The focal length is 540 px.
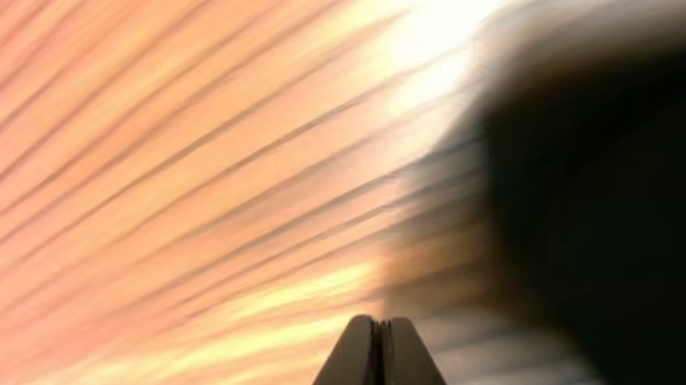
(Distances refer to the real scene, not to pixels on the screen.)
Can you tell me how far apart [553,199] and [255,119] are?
6.2 cm

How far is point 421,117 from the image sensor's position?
0.099m

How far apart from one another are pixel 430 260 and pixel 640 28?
0.183 ft

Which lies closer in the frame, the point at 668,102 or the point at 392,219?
the point at 668,102

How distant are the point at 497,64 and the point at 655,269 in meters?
0.044

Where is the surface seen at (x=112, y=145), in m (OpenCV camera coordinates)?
(-0.054, -0.011, 0.129)

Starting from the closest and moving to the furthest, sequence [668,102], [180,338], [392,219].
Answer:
1. [668,102]
2. [392,219]
3. [180,338]

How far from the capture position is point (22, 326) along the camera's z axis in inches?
6.18

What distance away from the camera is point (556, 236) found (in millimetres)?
94

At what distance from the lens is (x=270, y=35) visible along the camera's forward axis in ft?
0.351

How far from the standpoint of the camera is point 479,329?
4.11 inches

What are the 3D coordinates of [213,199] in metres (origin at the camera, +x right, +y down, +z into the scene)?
(-0.029, 0.001, 0.122)

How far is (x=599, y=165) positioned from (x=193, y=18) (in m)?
0.086

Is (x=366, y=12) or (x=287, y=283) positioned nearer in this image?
(x=366, y=12)

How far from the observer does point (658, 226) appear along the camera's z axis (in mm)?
87

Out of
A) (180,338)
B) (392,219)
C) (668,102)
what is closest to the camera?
(668,102)

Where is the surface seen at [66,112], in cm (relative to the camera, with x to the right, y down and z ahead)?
(-6.7, -2.0, 13.3)

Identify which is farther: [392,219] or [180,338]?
[180,338]

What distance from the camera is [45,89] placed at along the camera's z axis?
0.134 metres

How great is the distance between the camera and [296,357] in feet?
0.404

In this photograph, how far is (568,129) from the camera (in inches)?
3.51

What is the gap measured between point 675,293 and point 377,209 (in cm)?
5.5

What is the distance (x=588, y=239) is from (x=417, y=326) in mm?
38
